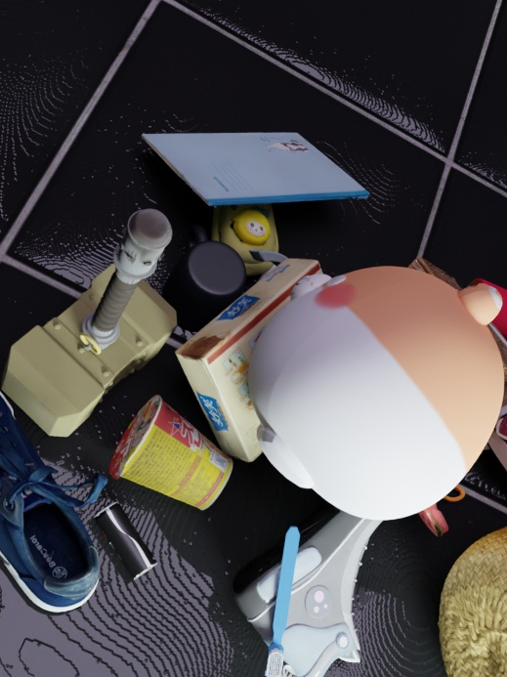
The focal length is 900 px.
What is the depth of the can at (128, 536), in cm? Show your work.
Opposite edges: (104, 507), (145, 574)
True size ≈ 8.5 cm
Size in the image = √((145 - 104)² + (574 - 507)²) = 79 px
Depth = focal length × true size / size in the image = 900 × 8.5 / 79 = 96.8 cm
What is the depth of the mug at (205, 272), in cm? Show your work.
Opposite edges: (230, 246), (177, 323)
True size ≈ 11.4 cm
Size in the image = √((230 - 177)² + (323 - 246)²) = 93 px
Depth = focal length × true size / size in the image = 900 × 11.4 / 93 = 110.3 cm
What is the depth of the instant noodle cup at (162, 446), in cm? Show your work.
Opposite edges: (126, 429), (223, 491)
True size ≈ 12.8 cm
Size in the image = √((223 - 126)² + (491 - 429)²) = 115 px
Depth = focal length × true size / size in the image = 900 × 12.8 / 115 = 100.2 cm
